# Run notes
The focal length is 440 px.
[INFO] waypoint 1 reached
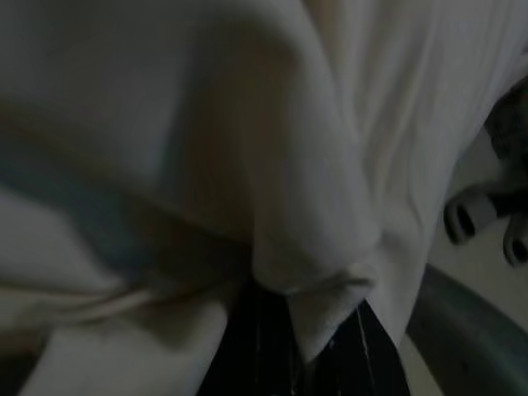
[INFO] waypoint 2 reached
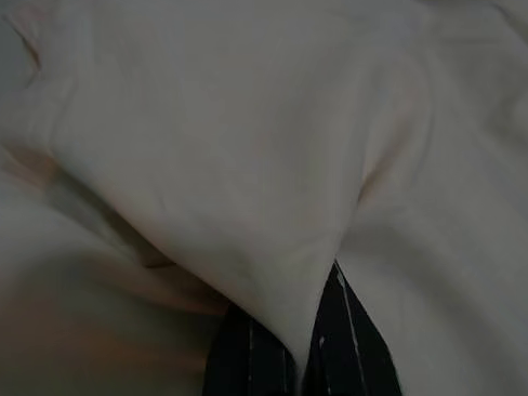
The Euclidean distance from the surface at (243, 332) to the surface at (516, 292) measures 69 mm.
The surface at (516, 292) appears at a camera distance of 102 mm.
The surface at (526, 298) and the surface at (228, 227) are 72 mm apart.
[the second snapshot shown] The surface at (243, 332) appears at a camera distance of 72 mm.
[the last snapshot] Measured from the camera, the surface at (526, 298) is 101 mm away.
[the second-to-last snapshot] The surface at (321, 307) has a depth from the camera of 71 mm.
